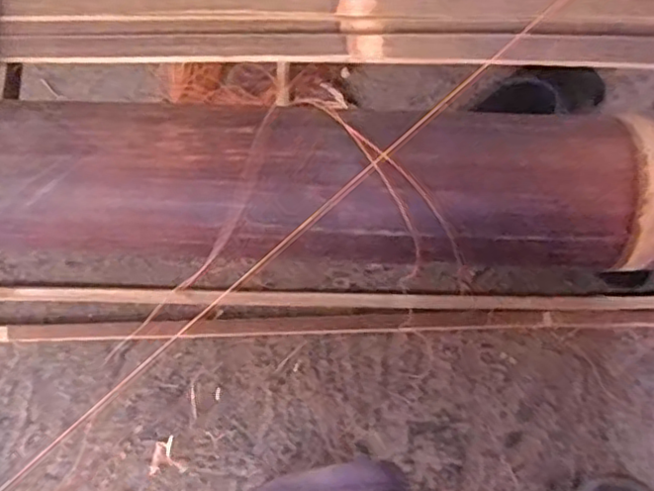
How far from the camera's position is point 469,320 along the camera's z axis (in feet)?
2.434

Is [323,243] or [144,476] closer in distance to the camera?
[323,243]

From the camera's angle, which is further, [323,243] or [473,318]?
[473,318]

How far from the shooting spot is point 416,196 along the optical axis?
32.5cm

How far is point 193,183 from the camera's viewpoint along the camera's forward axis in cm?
31.6

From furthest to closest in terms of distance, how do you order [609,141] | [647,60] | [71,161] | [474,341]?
[474,341], [647,60], [609,141], [71,161]

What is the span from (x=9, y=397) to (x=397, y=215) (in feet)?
1.687

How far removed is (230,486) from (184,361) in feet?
0.457

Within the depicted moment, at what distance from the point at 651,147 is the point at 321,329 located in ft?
1.409

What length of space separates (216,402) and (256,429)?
0.169ft

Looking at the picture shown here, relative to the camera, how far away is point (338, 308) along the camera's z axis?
0.719 meters

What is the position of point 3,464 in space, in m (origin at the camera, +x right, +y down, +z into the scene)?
(-0.333, 0.225, 0.625)

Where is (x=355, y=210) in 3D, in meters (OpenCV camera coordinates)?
(0.013, -0.016, 0.326)

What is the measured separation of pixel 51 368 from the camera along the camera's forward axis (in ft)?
2.160

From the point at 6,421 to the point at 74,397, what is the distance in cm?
7.4

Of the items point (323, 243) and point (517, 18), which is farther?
point (517, 18)

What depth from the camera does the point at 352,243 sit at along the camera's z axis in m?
0.335

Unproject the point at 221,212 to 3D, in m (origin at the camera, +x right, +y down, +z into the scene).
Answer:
(-0.053, -0.016, 0.323)

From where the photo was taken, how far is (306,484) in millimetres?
316

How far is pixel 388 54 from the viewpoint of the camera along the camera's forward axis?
1.191 feet

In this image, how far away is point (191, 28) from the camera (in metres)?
0.362

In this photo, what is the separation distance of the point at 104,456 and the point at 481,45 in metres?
0.522

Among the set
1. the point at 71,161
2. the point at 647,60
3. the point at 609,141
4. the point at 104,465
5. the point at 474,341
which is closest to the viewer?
the point at 71,161
